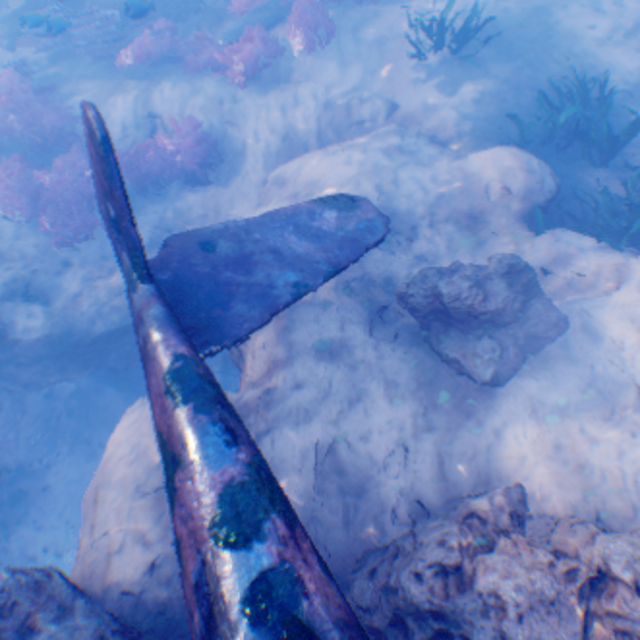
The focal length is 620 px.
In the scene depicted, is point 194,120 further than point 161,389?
Yes

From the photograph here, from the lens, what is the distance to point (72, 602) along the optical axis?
4.95 meters

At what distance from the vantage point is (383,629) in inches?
184

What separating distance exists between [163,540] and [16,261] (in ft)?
28.7

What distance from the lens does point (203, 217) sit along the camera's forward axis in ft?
40.7

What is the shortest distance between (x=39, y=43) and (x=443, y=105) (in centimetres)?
997

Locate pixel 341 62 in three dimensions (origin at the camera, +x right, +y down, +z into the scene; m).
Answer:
(0.44, -5.38, 12.29)

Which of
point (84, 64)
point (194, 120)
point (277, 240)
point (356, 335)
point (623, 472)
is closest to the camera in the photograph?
point (623, 472)

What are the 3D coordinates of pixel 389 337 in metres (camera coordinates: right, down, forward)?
(0.80, 0.15, 7.20)

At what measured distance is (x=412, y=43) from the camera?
459 inches

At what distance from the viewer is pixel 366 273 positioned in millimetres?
7797

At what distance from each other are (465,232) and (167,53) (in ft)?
28.4

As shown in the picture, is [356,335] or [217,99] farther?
[217,99]

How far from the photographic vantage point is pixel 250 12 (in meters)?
14.2

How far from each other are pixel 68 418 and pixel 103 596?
10324 millimetres

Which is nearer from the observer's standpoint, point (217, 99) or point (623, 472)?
point (623, 472)

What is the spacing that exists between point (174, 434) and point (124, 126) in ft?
34.3

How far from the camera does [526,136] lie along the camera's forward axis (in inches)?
407

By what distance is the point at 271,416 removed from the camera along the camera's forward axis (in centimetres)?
620

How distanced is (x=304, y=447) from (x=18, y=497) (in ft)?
36.4

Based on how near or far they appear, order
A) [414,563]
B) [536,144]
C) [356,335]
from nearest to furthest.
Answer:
[414,563] < [356,335] < [536,144]

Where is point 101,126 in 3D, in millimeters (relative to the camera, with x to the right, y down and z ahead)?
(-1926, -1727, 5289)

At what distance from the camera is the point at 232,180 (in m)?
12.3
